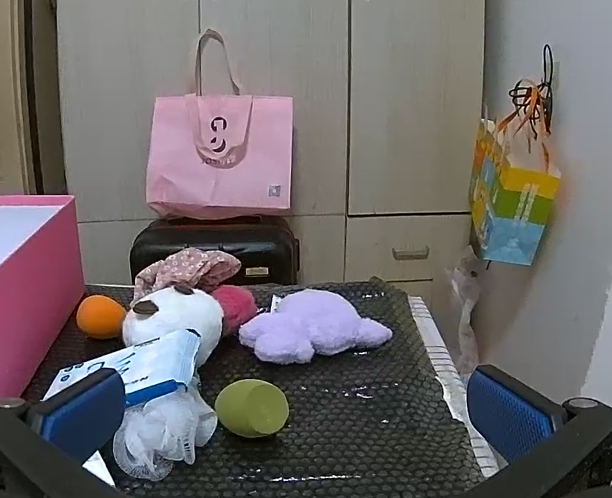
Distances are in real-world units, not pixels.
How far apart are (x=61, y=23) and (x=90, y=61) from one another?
0.12 meters

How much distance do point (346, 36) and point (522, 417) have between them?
120.5 centimetres

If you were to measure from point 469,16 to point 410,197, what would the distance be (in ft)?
1.61

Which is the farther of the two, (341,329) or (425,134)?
(425,134)

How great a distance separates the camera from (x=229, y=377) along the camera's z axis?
41.8 centimetres

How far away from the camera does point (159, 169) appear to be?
1120 millimetres

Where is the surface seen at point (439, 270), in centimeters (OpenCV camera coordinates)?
(36.3, 5.9, 142.5)

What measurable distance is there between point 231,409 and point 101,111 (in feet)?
3.42

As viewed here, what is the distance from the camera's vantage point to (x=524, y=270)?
108.1cm

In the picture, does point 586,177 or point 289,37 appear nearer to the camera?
point 586,177

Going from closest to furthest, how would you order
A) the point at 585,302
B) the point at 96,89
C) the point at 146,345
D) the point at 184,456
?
1. the point at 184,456
2. the point at 146,345
3. the point at 585,302
4. the point at 96,89

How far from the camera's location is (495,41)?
122.1cm

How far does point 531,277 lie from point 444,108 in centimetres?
48.1

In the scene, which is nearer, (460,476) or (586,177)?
(460,476)

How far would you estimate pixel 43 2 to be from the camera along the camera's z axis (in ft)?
4.24

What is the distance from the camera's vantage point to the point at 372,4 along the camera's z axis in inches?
45.77

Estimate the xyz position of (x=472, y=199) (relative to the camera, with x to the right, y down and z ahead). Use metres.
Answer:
(0.367, -0.110, 1.139)

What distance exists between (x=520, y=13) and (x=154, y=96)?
86.5 cm

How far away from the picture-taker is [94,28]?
111.0cm

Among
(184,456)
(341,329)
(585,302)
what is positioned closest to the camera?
(184,456)

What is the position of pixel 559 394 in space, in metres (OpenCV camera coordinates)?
(0.474, 0.269, 0.891)

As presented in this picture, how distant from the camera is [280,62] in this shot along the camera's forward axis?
1.19m

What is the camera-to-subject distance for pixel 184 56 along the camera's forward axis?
45.63 inches
